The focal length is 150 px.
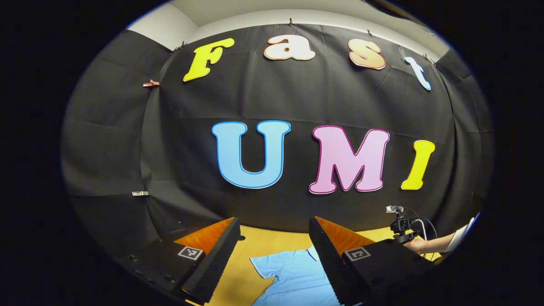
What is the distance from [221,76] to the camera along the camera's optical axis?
533mm

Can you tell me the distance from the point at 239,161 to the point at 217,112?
24.8cm

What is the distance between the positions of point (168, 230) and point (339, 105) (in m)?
1.060

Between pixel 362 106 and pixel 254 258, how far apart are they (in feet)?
2.694

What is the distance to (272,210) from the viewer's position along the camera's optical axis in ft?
2.025

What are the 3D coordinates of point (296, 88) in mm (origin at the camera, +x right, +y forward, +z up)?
(92, 496, 279)

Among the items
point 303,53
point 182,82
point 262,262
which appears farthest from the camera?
point 182,82

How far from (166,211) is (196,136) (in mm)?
497

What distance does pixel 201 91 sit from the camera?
554mm

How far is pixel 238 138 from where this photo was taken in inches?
21.17

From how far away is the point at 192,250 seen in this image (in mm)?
63

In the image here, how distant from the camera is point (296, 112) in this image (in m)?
0.501

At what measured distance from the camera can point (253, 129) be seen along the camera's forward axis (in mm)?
526

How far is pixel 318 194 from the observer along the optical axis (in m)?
0.548

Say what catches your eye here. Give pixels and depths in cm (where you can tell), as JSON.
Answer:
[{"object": "shirt", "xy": [290, 278]}, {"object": "wall", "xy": [304, 101], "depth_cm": 49.5}, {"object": "tabletop", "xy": [258, 244], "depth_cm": 56.6}, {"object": "white sleeve", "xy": [458, 237]}]

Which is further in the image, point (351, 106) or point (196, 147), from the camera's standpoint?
point (196, 147)

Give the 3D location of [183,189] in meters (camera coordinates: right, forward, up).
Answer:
(-0.482, 0.664, -0.223)

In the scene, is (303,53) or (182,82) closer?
(303,53)
